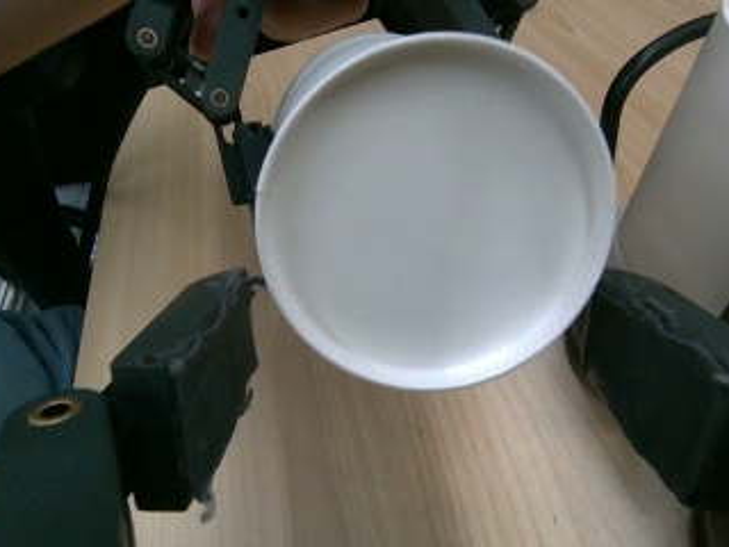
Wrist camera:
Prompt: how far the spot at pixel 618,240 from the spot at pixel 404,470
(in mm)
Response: 132 millimeters

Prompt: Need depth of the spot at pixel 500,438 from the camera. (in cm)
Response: 21.6 centimeters

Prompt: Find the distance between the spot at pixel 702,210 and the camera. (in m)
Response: 0.146 meters

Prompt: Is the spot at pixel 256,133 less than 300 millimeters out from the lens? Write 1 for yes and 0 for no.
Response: 1

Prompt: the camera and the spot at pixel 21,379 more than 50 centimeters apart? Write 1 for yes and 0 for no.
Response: 0

